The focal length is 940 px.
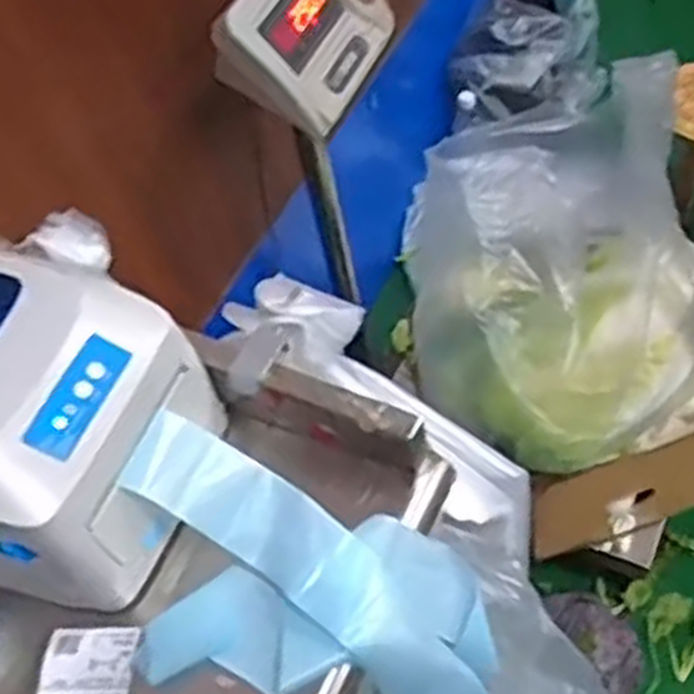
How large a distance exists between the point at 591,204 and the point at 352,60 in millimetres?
347

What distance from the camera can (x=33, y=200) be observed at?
3.044ft

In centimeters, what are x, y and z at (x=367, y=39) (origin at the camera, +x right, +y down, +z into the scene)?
(2.9, -35.4, 109.1)

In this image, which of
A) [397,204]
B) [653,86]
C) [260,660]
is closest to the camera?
[260,660]

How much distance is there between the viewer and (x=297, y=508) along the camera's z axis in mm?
680

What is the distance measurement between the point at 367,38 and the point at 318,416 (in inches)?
22.01

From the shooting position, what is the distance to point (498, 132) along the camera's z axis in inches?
43.33

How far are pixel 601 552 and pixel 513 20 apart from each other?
3.353 ft

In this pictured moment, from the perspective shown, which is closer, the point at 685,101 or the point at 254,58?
the point at 254,58

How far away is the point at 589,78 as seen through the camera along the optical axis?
1.95m

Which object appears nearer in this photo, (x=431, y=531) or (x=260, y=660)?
(x=260, y=660)

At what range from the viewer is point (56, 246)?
84.1 cm

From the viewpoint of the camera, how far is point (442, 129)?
6.043 ft

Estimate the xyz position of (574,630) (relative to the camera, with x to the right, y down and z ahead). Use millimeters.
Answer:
(333, 413, 1328)

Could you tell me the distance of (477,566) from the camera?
28.23 inches

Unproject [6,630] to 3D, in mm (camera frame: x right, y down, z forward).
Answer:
(-228, 197, 708)

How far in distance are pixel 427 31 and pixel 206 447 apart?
131.7cm

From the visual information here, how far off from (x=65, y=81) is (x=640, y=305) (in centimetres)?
66.0

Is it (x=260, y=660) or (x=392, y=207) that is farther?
(x=392, y=207)

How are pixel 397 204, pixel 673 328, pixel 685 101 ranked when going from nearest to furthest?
pixel 673 328 < pixel 685 101 < pixel 397 204

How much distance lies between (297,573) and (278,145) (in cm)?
72.5

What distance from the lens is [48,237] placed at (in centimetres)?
84.4

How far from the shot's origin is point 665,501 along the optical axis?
1.27 meters
